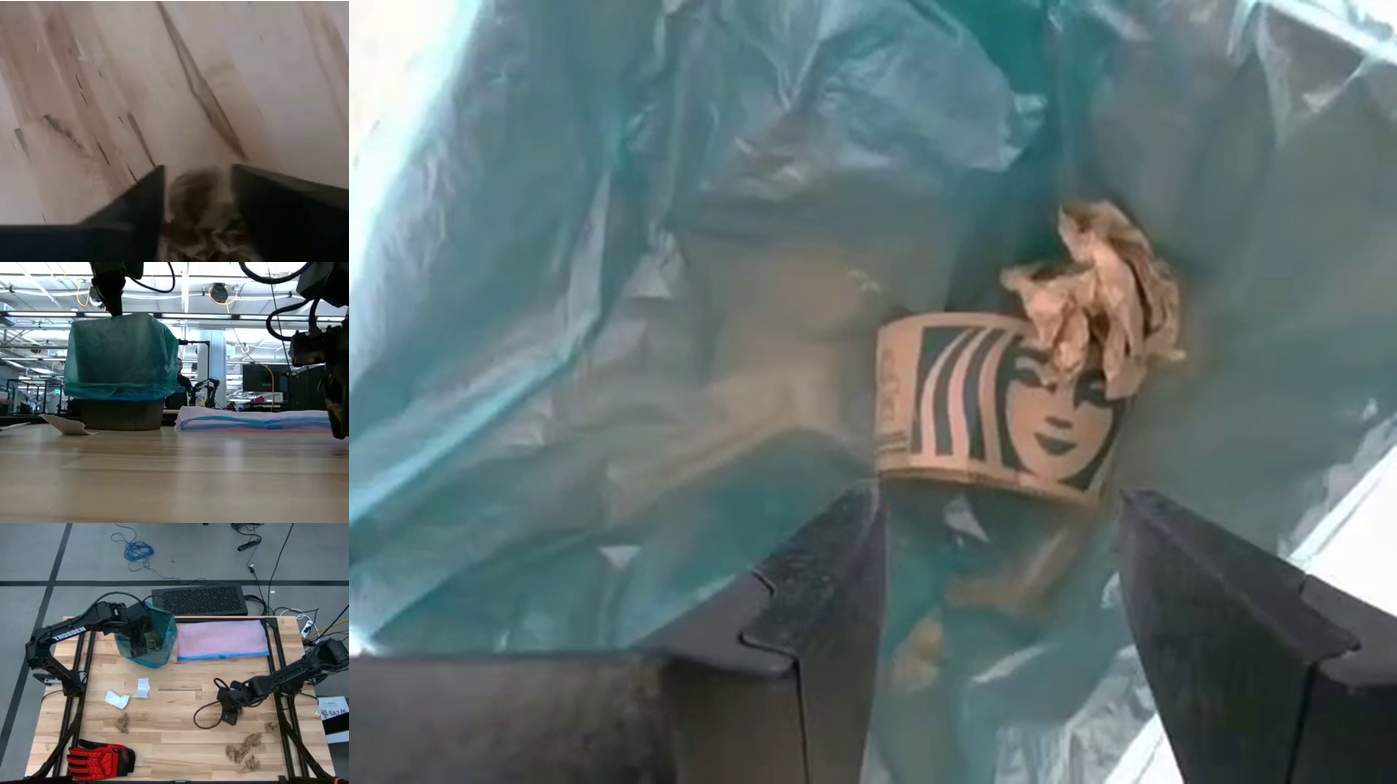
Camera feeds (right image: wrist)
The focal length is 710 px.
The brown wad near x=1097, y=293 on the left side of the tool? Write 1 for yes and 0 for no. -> 0
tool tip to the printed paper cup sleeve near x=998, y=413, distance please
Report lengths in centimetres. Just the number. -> 14.1
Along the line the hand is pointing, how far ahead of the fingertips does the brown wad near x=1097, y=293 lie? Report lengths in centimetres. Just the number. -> 13.4
